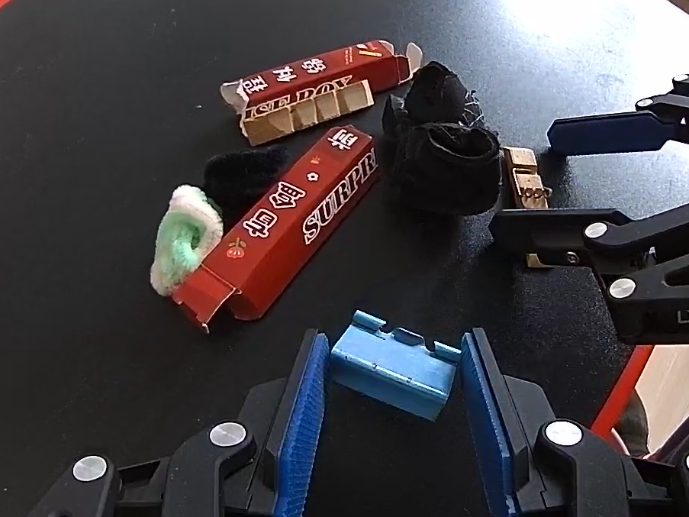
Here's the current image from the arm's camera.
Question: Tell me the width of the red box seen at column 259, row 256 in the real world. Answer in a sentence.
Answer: The real-world width of the red box seen at column 259, row 256 is close to 26 mm.

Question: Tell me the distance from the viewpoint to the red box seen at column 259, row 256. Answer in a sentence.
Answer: From the lens, the red box seen at column 259, row 256 is about 146 mm away.

